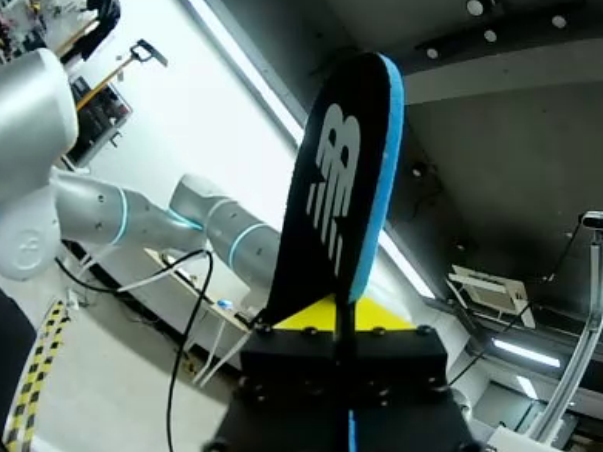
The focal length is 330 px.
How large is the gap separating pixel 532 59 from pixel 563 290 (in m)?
3.140

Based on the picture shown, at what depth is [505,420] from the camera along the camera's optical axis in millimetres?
5103

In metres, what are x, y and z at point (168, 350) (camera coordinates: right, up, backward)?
(-1.317, -1.251, -2.841)

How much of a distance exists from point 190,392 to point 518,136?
3523mm

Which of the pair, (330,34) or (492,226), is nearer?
(330,34)

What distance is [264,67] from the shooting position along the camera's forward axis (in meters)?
2.724

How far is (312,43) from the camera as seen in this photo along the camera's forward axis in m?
2.939

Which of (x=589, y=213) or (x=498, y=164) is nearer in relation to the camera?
(x=589, y=213)

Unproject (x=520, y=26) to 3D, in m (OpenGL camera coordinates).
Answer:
(1.312, 1.180, -1.358)

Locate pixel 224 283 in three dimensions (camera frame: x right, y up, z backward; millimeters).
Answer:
(-812, -608, -3315)

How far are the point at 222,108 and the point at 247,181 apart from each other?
771mm

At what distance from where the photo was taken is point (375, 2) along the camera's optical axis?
2.134 meters

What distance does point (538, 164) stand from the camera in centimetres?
220.3

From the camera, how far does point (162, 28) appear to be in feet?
8.454

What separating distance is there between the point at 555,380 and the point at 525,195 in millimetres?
3769

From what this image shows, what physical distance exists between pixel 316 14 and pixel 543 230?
324.9 centimetres

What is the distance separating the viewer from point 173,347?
9.731ft

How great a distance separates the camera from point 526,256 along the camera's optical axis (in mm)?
3220

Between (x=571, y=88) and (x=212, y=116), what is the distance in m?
3.102

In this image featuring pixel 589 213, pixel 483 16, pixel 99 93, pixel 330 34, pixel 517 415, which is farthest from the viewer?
pixel 517 415

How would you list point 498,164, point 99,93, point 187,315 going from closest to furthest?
point 99,93 → point 498,164 → point 187,315

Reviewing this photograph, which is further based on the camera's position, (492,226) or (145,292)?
(492,226)

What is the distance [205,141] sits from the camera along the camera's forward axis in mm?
2984
